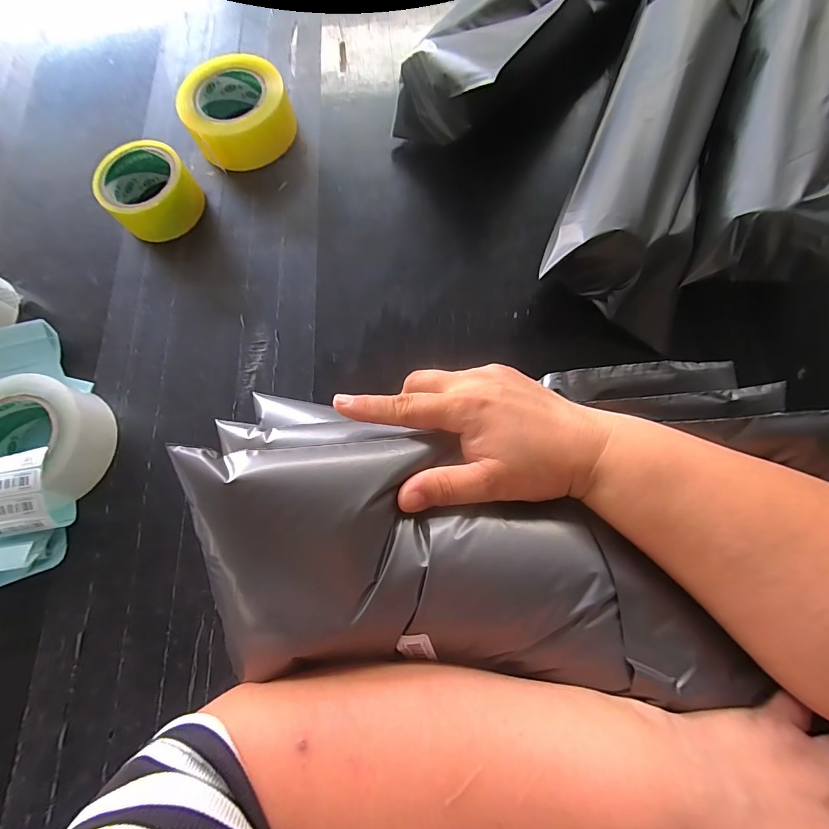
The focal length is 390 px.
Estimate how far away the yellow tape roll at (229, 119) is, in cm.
45.6
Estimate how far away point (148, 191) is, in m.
0.40
